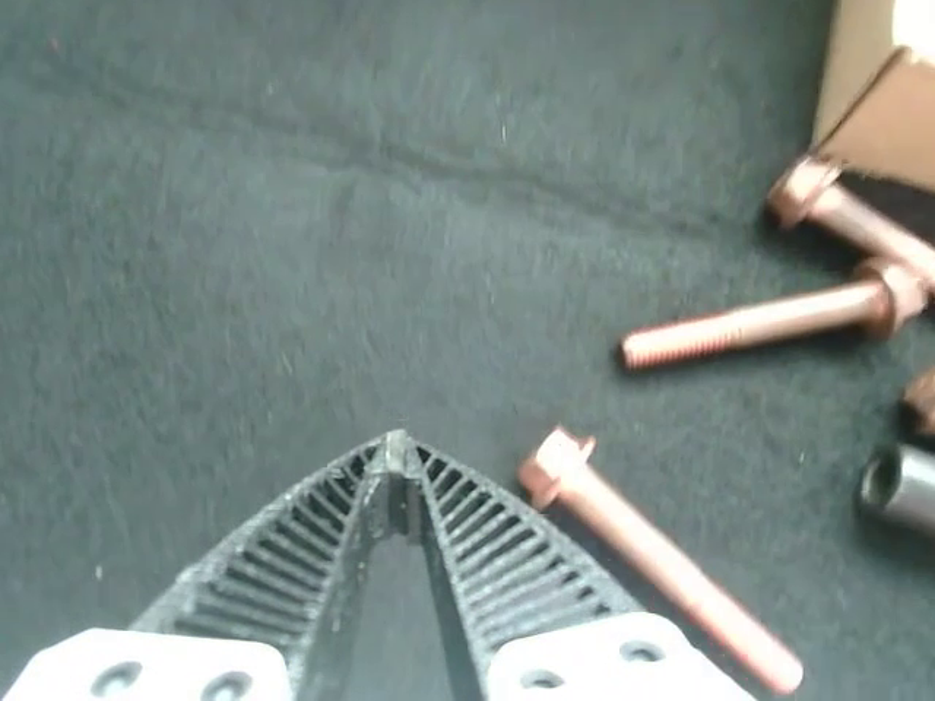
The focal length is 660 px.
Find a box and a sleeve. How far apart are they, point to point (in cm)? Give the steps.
Box: pixel (877, 86), depth ≈ 15.1 cm
Sleeve: pixel (906, 489), depth ≈ 14.0 cm
Offset across the image ≈ 8.9 cm
Depth offset = 15.1 − 14.0 = 1.1 cm
Straight-line distance = √(offset across the image² + depth offset²) = √(8.9² + 1.1²) = 9.0 cm
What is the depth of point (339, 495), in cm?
10.9
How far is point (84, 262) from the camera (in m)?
0.167
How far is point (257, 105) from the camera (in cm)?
18.4
